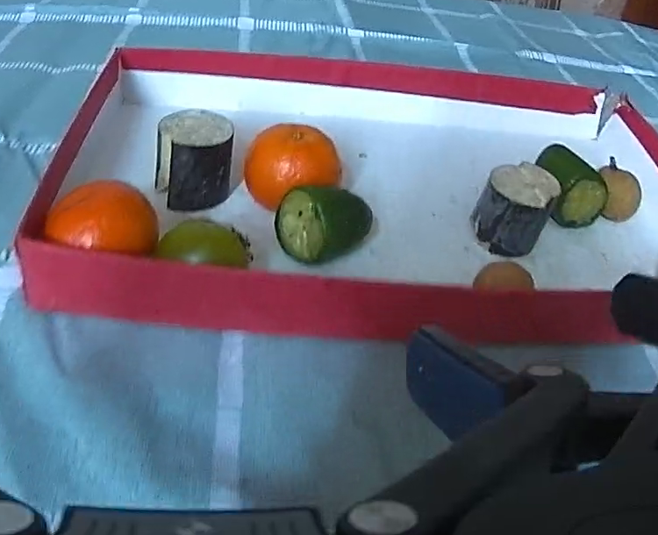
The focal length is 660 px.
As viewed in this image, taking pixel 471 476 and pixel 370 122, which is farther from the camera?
pixel 370 122

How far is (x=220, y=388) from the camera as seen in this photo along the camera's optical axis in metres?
0.216

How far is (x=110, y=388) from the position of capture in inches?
8.13

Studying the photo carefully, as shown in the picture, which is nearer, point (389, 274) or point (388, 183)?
point (389, 274)

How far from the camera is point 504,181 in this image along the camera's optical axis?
29.1cm

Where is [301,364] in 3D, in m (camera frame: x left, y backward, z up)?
(0.009, -0.230, -0.034)

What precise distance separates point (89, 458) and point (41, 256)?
2.81 inches

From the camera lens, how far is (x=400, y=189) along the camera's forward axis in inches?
12.82

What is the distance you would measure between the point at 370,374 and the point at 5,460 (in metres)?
0.125

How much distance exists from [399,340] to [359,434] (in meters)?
0.046

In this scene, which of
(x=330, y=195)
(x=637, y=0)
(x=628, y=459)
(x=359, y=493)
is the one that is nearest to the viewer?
(x=628, y=459)

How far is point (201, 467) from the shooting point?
0.623ft

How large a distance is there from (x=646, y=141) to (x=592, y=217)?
0.275 feet

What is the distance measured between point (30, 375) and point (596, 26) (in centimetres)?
66.7

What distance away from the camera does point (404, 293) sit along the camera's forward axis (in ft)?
0.729

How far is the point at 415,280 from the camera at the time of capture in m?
0.275

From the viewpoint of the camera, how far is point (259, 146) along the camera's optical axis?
0.912ft

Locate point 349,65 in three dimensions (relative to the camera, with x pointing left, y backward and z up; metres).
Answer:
(-0.014, -0.365, 0.115)

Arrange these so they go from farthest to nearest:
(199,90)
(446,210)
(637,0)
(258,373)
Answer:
(637,0) → (199,90) → (446,210) → (258,373)

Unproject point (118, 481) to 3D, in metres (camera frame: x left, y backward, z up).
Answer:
(0.059, -0.179, -0.065)

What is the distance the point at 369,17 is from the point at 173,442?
0.450 metres

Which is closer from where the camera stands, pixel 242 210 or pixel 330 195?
pixel 330 195

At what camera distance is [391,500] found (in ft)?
0.233
